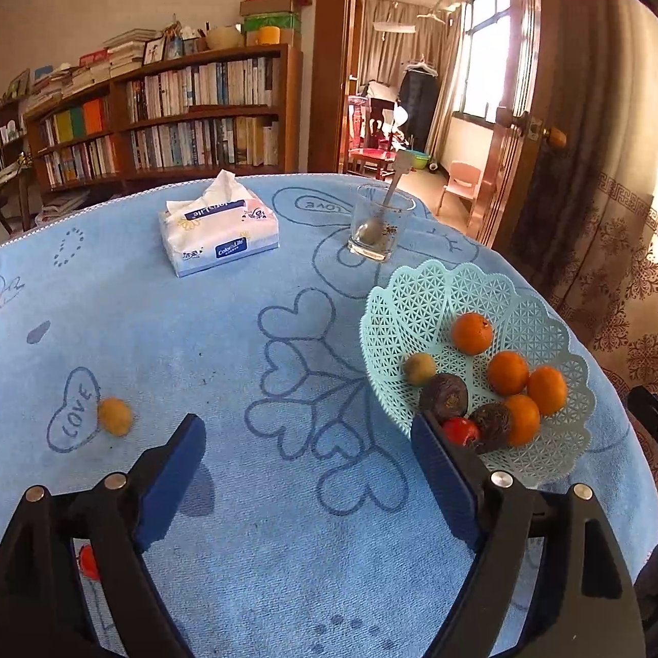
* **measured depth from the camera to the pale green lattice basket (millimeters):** 280
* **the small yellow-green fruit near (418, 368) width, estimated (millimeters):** 26
